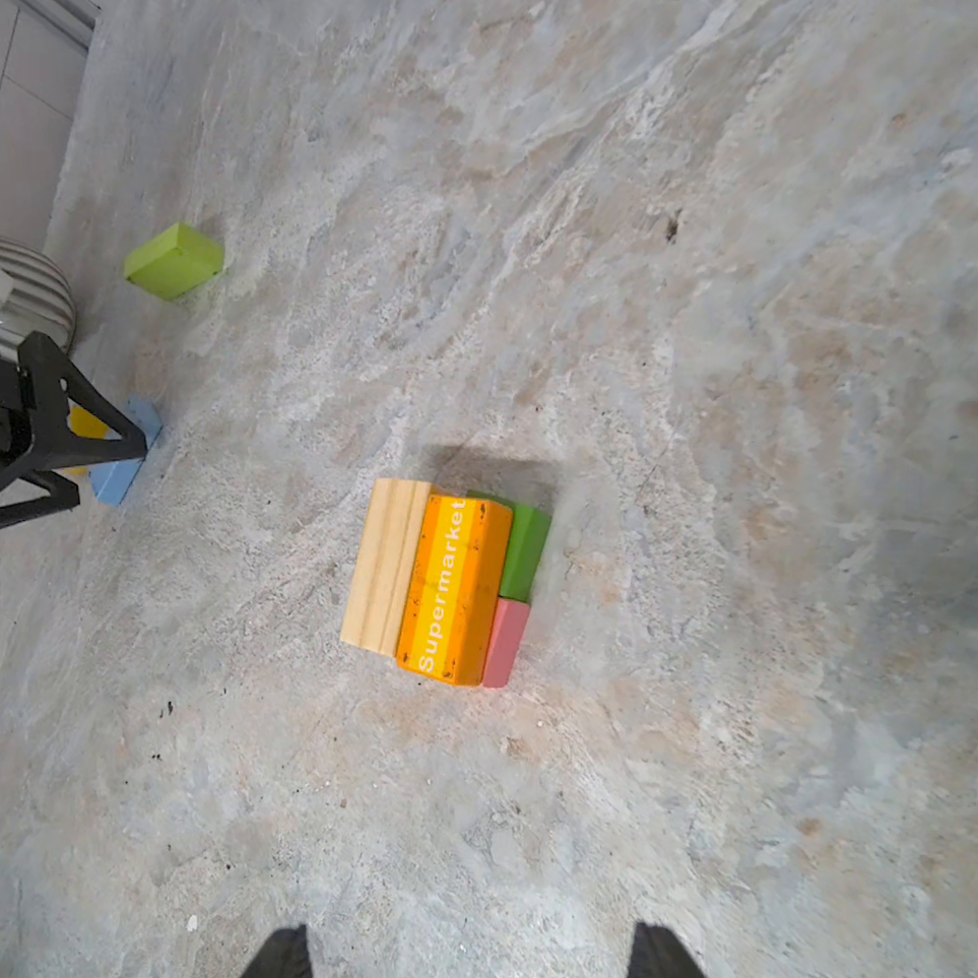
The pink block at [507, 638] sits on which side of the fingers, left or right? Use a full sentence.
Relative to the gripper, the pink block at [507, 638] is on the right.

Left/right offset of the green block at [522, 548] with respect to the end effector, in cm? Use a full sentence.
The lateral shift required before the jaws line up with the green block at [522, 548] is 2.2 cm right.

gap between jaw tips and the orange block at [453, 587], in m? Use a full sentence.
Measured from the fingertips, the orange block at [453, 587] is 0.142 m away.

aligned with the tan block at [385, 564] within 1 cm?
no

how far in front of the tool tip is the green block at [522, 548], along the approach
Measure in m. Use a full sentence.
For the fingertips to be even with the green block at [522, 548], the arm must advance 0.152 m.

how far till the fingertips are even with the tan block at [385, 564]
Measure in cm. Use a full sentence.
The gripper's remaining advance to be level with the tan block at [385, 564] is 16.3 cm.

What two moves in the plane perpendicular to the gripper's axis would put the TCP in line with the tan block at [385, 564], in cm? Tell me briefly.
Move the gripper 2.6 cm left and 2.1 cm down.

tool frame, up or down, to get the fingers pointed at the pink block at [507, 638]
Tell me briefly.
Go down.

